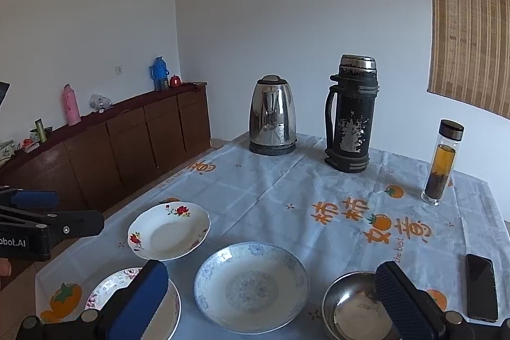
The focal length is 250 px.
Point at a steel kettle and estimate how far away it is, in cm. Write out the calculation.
Pixel: (271, 125)
Edge pixels: (249, 115), (295, 115)
Apparent span = 295 - 249 = 46 px
Real span ≈ 14.8 cm
Depth = focal length × real span / apparent span = 250 × 14.8 / 46 = 80.4 cm
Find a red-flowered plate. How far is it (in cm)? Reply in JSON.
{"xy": [170, 230], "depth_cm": 49.9}
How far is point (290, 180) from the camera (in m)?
0.672
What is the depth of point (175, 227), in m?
0.506
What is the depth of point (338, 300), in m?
0.323
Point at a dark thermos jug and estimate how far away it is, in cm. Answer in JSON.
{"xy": [348, 138], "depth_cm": 65.7}
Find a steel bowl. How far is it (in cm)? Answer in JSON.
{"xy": [360, 325], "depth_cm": 29.6}
